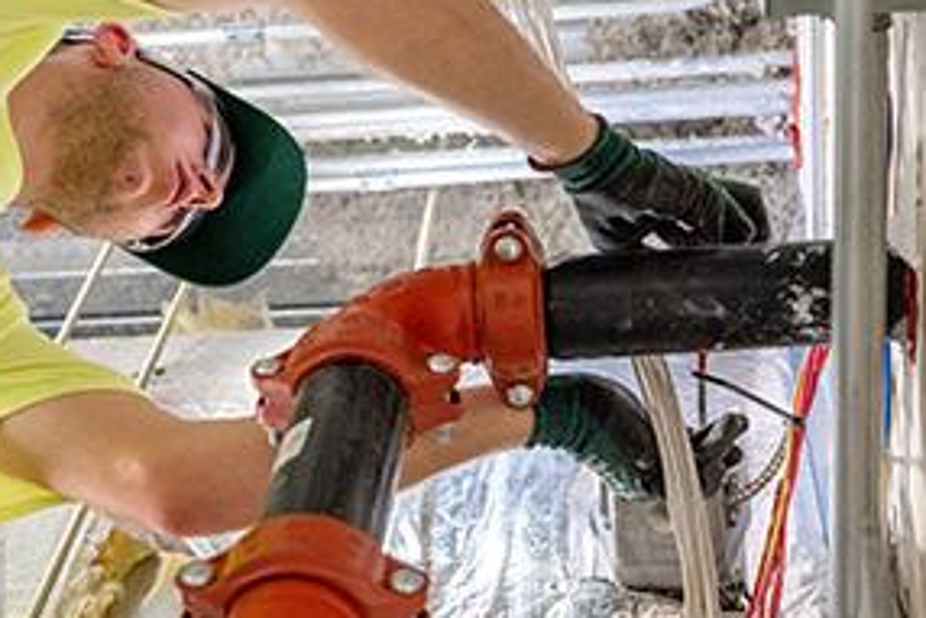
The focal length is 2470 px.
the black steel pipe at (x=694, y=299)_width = 0.07 metres
